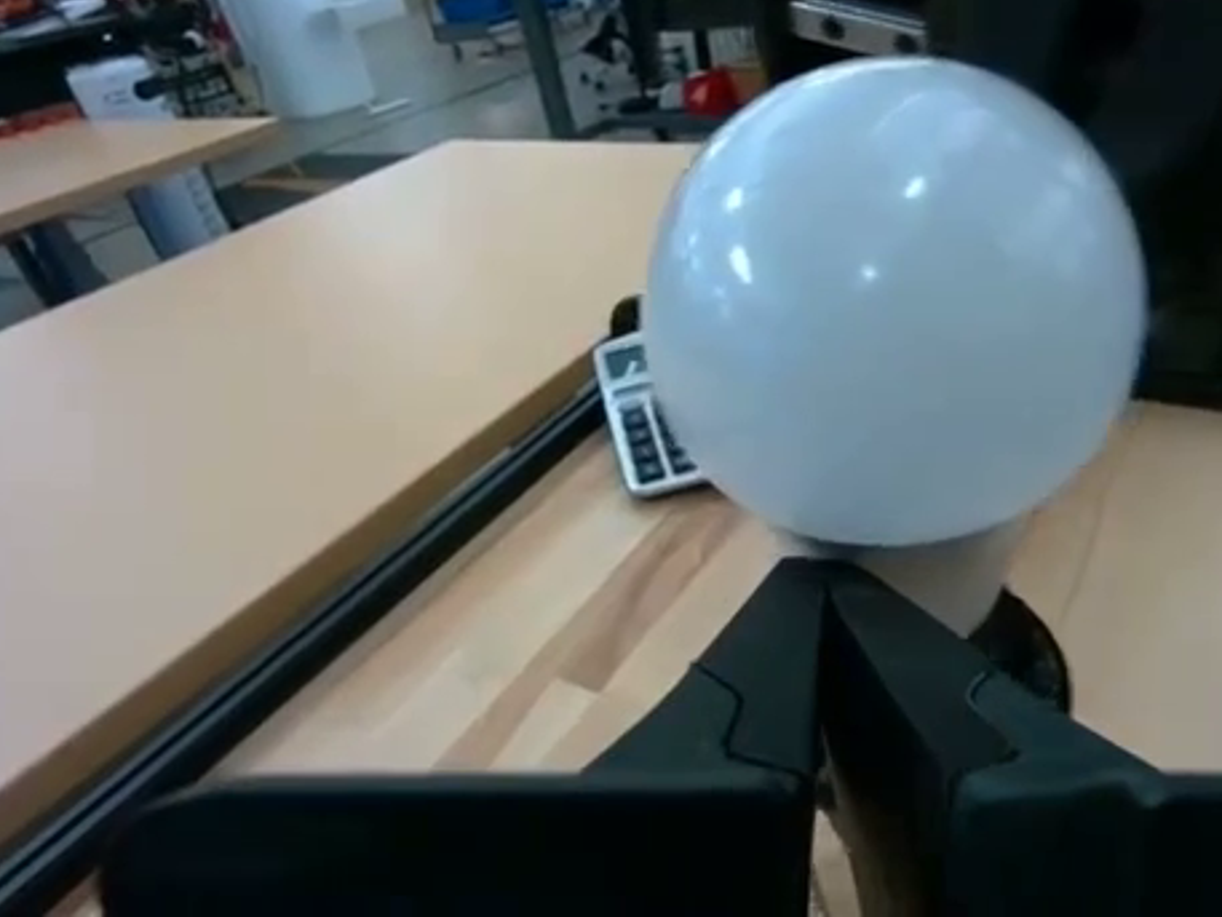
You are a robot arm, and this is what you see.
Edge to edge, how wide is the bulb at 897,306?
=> roughly 5.6 centimeters
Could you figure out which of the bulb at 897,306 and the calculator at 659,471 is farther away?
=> I think the calculator.
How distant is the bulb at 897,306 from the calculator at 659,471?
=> Somewhere around 46.7 centimeters.
